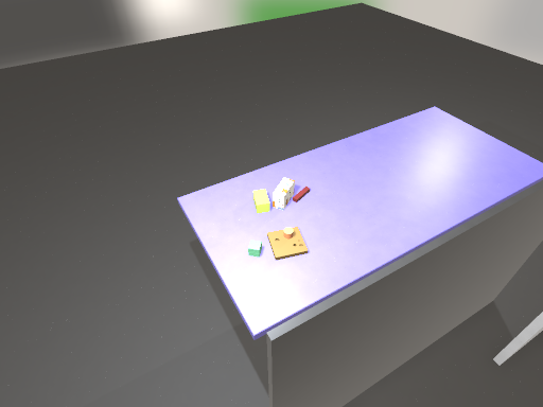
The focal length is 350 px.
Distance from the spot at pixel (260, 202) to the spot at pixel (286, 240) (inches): 6.8
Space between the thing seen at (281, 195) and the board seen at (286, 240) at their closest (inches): 3.8
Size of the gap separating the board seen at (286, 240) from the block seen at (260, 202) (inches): 4.1
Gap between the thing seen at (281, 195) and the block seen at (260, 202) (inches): 0.5
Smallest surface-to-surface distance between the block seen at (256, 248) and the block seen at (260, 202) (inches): 5.9
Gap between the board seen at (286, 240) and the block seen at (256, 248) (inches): 1.2
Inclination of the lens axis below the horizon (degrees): 44
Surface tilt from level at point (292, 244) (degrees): 1
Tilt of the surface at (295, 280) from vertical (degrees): 90
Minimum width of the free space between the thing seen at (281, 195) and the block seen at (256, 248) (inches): 7.3
